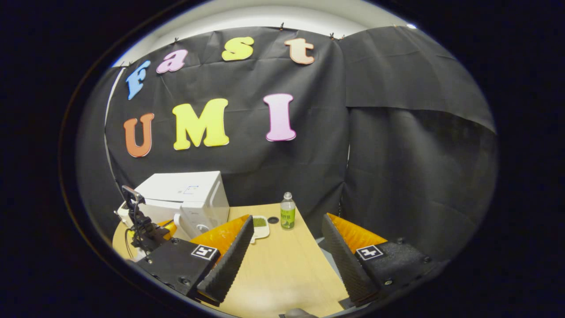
Question: which is deeper pixel (247, 120) or the green-labelled bottle at (287, 213)
Answer: pixel (247, 120)

Question: Of pixel (346, 207) and the table at (283, 269), which is a longer way from the camera?
Answer: pixel (346, 207)

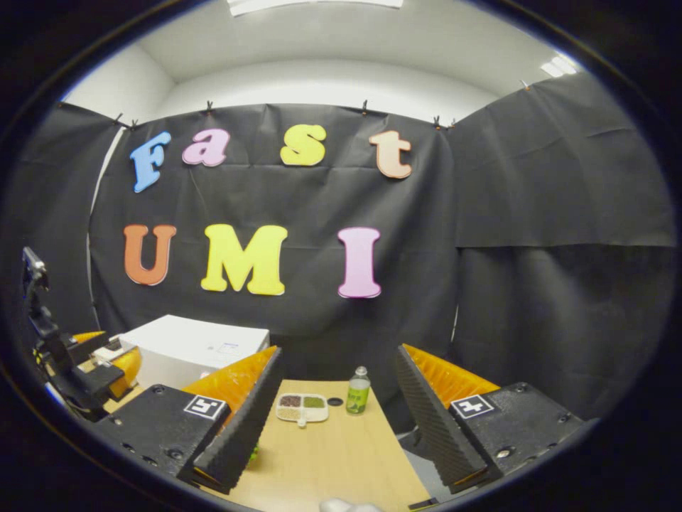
Question: which is deeper the divided dish at (302, 408) or pixel (484, 315)
Answer: pixel (484, 315)

Question: Of the green bottle at (358, 392) and pixel (464, 364), which is a longer way from the camera?
Answer: pixel (464, 364)

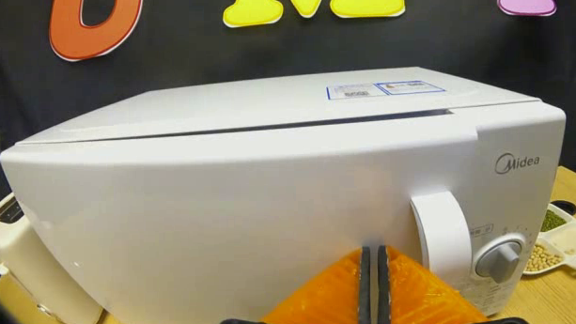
Question: which is deeper the white handle at (441, 236) or the white microwave at (253, 204)
Answer: the white microwave

Question: Of the knob at (499, 261) and pixel (552, 97), which is a longer way from the camera?
Answer: pixel (552, 97)

